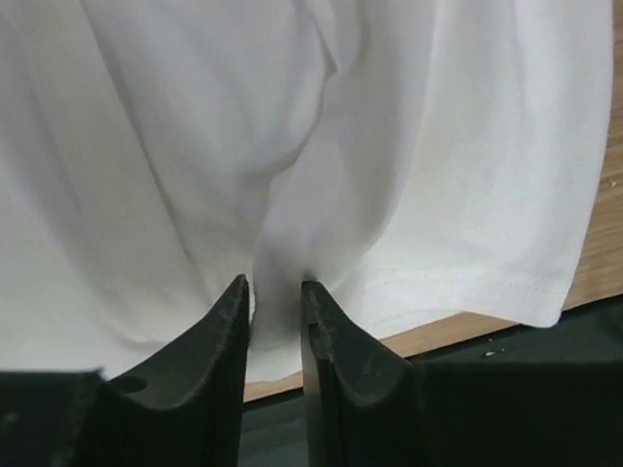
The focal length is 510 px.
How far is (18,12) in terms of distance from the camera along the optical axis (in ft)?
0.354

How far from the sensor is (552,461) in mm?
32

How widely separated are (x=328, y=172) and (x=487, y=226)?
60mm

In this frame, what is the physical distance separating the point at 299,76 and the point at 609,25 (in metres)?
0.082

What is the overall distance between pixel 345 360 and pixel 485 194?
9.1cm

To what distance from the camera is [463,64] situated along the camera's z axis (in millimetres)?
133

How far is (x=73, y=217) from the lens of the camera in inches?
5.41

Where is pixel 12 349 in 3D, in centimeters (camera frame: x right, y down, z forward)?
(-9.5, 3.7, 15.8)

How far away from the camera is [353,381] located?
0.078 m

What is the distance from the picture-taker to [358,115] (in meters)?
0.135

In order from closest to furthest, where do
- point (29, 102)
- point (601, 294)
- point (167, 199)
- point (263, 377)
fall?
point (29, 102) → point (167, 199) → point (263, 377) → point (601, 294)

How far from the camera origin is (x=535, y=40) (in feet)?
0.438

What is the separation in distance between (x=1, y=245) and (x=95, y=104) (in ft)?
0.162

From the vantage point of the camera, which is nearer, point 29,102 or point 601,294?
point 29,102

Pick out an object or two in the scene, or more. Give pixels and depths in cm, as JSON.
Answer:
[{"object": "white t-shirt", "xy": [132, 109], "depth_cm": 12.6}]

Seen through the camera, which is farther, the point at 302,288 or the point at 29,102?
the point at 302,288

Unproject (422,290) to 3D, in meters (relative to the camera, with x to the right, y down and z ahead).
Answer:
(0.039, 0.020, 0.184)

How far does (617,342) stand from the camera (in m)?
0.247
